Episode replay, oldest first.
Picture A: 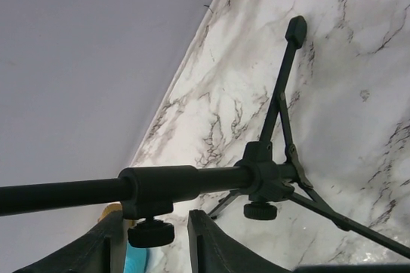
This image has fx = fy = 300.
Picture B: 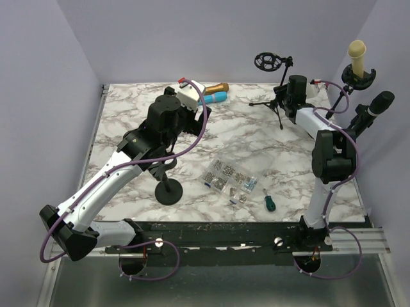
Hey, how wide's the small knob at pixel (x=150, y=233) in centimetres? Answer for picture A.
1.4 cm
